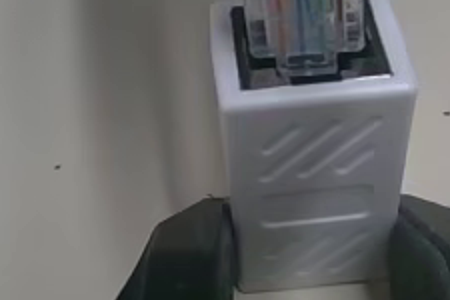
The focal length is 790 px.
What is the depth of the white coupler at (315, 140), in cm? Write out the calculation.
Physical size ≈ 2.0 cm
Edges: (225, 150), (408, 131)
Apparent size = √((408 − 225)² + (150 − 131)²) = 184 px
Distance = focal length × physical size ÷ apparent size = 790 × 2.0 ÷ 184 = 8.6 cm
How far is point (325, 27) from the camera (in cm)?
8.1
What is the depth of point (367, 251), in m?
0.097
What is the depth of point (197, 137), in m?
0.120
